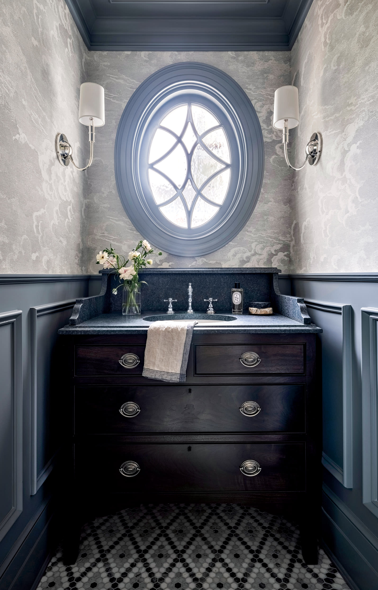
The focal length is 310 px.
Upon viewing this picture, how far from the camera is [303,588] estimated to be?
3.77ft

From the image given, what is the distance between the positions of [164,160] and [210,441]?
5.64 feet

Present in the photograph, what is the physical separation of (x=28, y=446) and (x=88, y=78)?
209 cm

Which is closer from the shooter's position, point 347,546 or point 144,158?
point 347,546

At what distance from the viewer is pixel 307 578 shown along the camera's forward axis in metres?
1.19

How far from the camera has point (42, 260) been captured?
133 cm

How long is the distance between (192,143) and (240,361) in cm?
152

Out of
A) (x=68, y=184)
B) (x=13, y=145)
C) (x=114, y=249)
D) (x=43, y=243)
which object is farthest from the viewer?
(x=114, y=249)

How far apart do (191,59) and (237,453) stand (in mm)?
2257

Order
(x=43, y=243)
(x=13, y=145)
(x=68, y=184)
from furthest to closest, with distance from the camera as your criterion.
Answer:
(x=68, y=184), (x=43, y=243), (x=13, y=145)

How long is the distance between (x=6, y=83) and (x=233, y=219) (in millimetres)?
1292

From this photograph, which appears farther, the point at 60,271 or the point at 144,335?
the point at 60,271

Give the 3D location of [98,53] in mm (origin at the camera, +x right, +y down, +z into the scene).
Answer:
(-568, -1518, 1923)

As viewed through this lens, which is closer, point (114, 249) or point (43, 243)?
point (43, 243)

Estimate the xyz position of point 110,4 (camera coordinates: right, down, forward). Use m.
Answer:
(-0.45, -1.68, 1.78)

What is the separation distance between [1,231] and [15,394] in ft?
1.88

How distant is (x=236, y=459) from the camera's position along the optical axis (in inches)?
50.2

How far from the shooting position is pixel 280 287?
1.95m

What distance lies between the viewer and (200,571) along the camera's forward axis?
3.98ft

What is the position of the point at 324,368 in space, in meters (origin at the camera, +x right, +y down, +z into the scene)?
(0.64, 0.35, 1.44)

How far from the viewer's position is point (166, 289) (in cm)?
190

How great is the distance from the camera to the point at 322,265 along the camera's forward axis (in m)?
1.53

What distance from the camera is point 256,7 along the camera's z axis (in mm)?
1792
